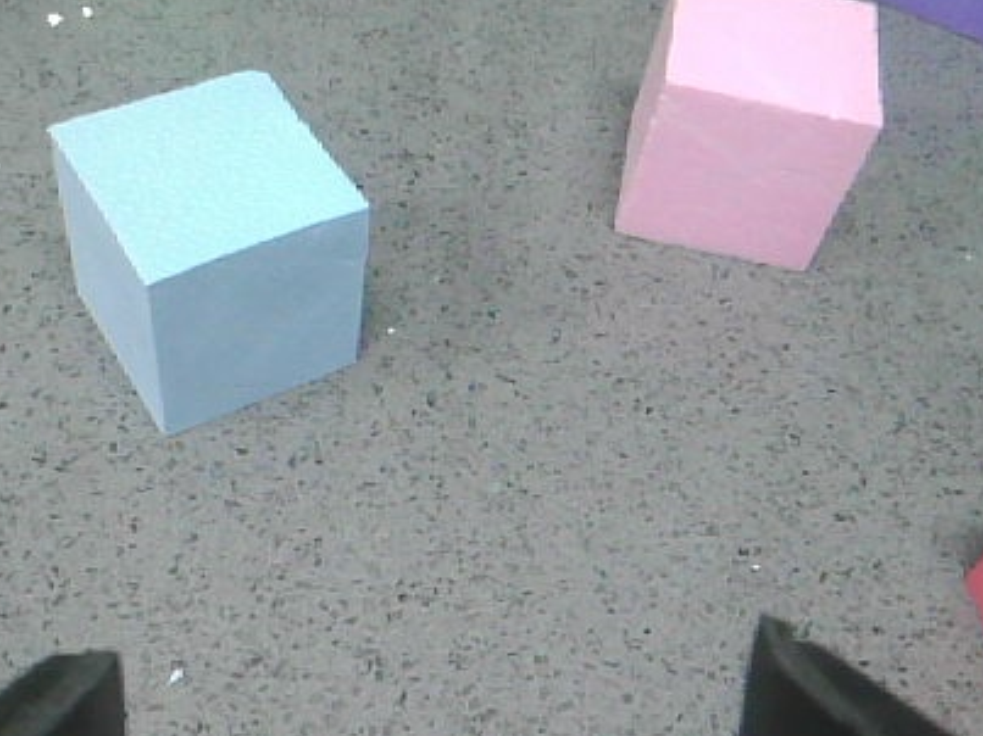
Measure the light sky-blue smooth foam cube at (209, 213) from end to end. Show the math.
True size ~ 8.2 cm
Edge pixels: (164, 94), (277, 390)
Size in the image = sqrt((277 - 164)**2 + (390 - 94)**2) = 317 px
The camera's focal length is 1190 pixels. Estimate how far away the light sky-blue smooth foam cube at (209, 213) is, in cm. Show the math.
Distance = focal length * true size / size in the image = 1190 * 8.2 / 317 = 30.8 cm
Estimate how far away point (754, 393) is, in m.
0.35
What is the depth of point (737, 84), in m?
0.34
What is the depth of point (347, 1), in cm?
44.1
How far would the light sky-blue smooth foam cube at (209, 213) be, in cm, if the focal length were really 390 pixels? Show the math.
Distance = focal length * true size / size in the image = 390 * 8.2 / 317 = 10.1 cm
